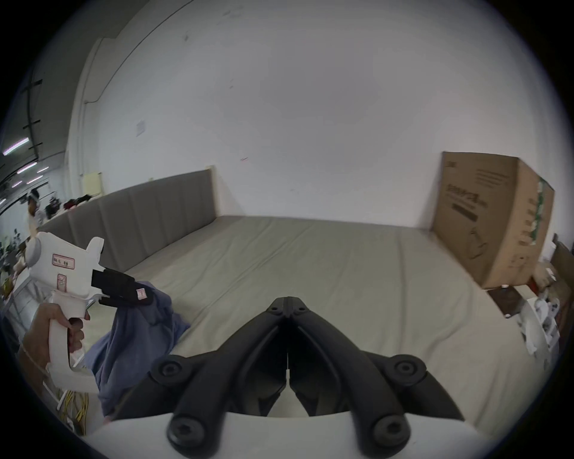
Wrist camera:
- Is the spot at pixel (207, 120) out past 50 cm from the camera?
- Yes
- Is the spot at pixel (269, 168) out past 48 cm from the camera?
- Yes
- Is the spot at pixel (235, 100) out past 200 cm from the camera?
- No
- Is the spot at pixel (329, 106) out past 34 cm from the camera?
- Yes
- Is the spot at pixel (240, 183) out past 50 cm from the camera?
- Yes
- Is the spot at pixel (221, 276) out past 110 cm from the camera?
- No
